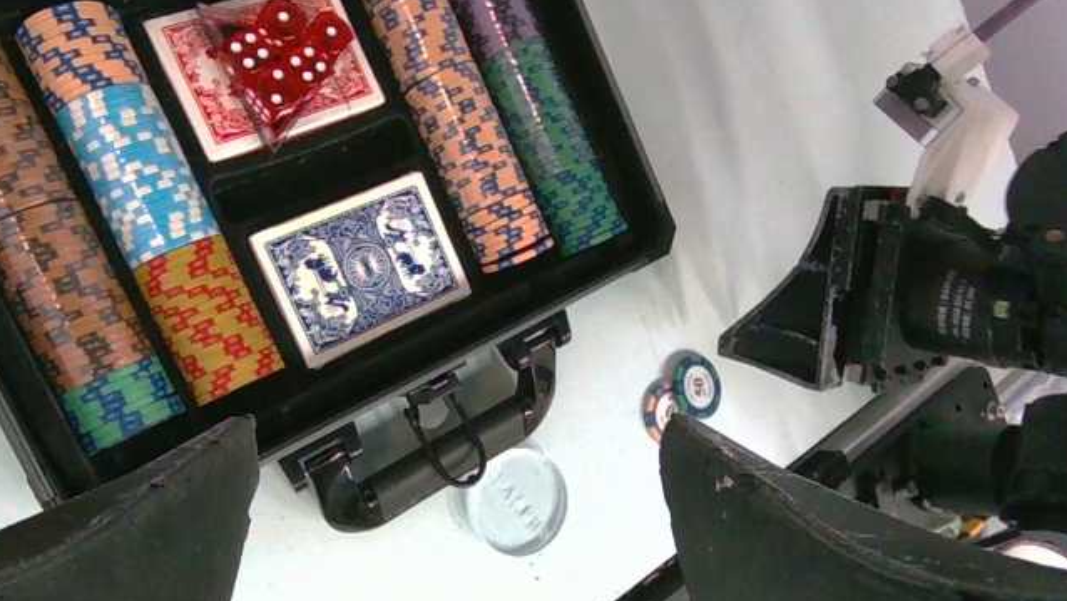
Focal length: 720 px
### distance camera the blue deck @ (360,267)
It's 0.336 m away.

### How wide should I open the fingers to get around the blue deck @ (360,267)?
Close to 0.087 m.

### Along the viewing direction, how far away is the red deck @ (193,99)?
Somewhere near 0.313 m.

